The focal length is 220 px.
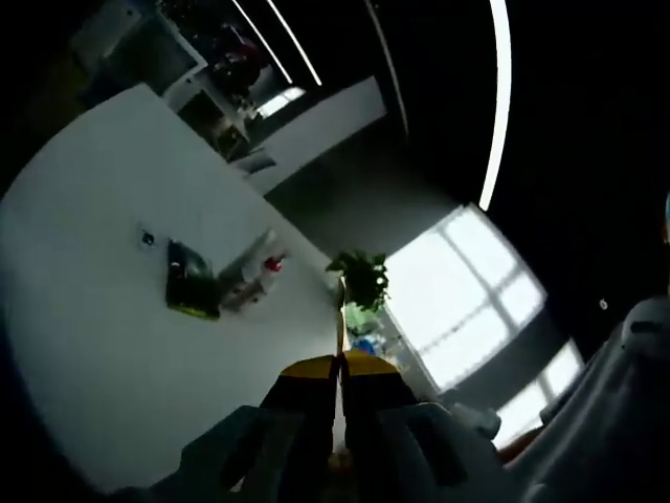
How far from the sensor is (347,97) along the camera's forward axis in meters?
2.409

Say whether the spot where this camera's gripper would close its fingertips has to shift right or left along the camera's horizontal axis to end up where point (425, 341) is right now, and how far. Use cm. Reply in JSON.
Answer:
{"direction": "right", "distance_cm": 99.4}

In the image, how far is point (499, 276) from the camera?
220.0 centimetres

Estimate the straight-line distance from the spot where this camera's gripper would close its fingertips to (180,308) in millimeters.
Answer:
297

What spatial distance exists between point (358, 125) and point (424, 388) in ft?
11.500

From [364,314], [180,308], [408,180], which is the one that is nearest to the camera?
[180,308]

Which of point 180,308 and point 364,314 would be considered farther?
point 364,314

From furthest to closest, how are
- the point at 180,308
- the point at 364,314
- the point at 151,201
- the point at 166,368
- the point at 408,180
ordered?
the point at 408,180 → the point at 364,314 → the point at 151,201 → the point at 180,308 → the point at 166,368

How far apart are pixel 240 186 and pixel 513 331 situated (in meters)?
2.952

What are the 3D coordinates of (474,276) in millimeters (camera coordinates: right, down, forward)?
(1648, 299, 2331)

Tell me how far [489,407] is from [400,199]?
2.992 meters

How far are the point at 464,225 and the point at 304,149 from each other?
238.2 centimetres

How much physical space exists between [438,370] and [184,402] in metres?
2.574

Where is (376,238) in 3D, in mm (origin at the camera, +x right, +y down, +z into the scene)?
(490, -172, 2899)

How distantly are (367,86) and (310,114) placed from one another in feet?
2.940

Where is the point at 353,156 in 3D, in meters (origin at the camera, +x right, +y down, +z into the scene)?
(0.242, -1.610, 3.541)

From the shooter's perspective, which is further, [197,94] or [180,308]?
[197,94]

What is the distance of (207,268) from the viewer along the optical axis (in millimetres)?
407

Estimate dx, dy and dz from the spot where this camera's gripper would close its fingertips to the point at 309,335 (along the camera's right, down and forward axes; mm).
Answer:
(-91, 216, 540)

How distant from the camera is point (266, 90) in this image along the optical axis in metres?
4.175

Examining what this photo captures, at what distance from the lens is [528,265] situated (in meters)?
2.063

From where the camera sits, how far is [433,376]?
205.8cm

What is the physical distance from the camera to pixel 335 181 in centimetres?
343.3

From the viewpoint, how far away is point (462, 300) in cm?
229.1

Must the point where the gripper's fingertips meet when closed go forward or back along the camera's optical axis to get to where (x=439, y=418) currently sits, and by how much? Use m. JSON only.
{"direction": "back", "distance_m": 0.077}

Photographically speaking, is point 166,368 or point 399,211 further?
point 399,211

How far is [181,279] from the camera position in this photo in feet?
1.036
